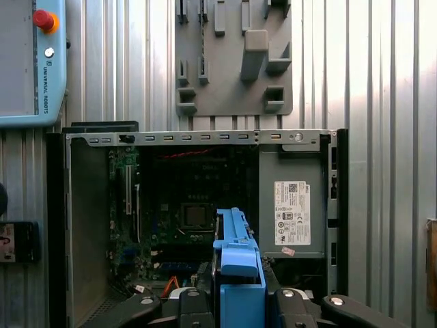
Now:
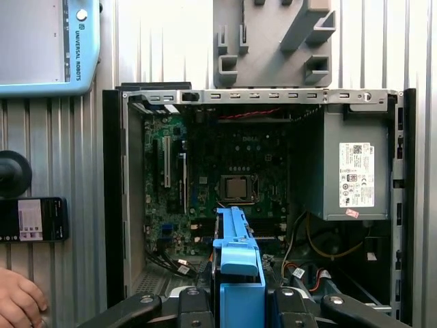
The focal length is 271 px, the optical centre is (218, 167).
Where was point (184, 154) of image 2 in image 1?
[137, 186]
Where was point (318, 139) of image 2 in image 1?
[257, 176]
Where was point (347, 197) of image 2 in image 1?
[283, 235]
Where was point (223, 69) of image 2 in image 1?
[181, 101]
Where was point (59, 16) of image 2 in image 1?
[29, 53]
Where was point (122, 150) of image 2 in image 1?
[65, 188]
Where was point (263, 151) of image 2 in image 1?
[221, 180]
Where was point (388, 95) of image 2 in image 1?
[321, 135]
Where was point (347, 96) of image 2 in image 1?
[279, 136]
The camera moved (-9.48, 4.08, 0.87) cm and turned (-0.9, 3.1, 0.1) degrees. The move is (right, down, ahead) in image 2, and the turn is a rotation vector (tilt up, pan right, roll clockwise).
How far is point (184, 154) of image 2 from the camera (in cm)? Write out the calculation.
Same point in image 1: (137, 186)
Lens distortion: small
Without the rotation = (137, 186) rotated by (0.9, -3.1, -0.1) degrees = (121, 182)
Disparity in x = 121 − 184 = -63 px
Pixels from centre = 121 − 218 = -97 px
Depth = (focal length × move right − pixels from centre × move ahead) ÷ disparity = (271 × (-9.48) − (-97) × 0.87) ÷ (-63) = (-2569.08 − (-84.39)) ÷ (-63) = -2484.69 ÷ (-63) = 39.4 cm
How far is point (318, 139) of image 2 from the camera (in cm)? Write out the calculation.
Same point in image 1: (257, 176)
Lens distortion: small
Without the rotation = (257, 176) rotated by (0.9, -3.1, -0.1) degrees = (242, 172)
Disparity in x = 242 − 318 = -76 px
Pixels from centre = 242 − 218 = 24 px
Depth = (focal length × move right − pixels from centre × move ahead) ÷ disparity = (271 × (-9.48) − 24 × 0.87) ÷ (-76) = (-2569.08 − 20.88) ÷ (-76) = -2589.96 ÷ (-76) = 34.1 cm
